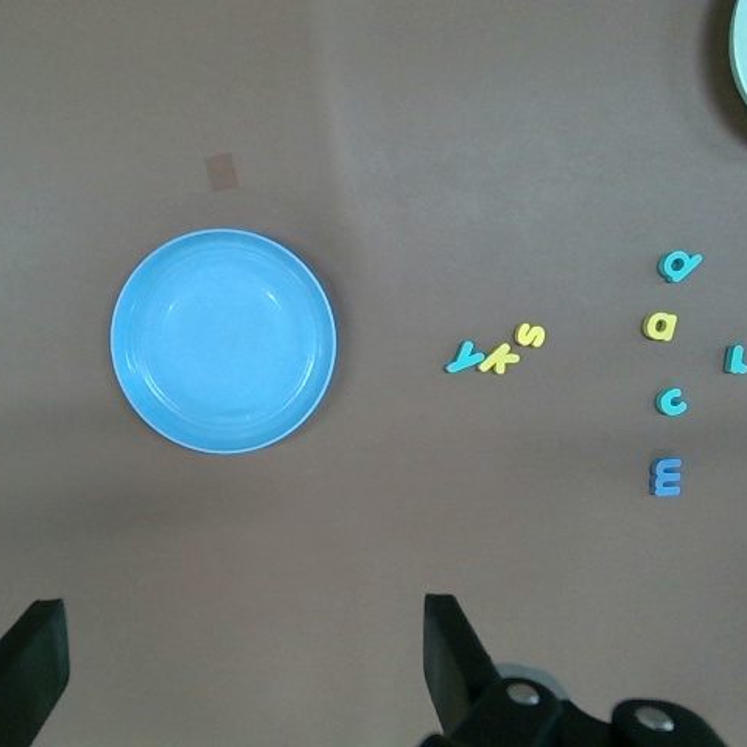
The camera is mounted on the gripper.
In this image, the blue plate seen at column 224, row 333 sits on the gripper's left.
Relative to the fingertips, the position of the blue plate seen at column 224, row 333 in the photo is higher.
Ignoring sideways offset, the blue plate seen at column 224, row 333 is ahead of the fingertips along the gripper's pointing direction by 38.7 cm.
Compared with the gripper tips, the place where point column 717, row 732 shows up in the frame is lower.
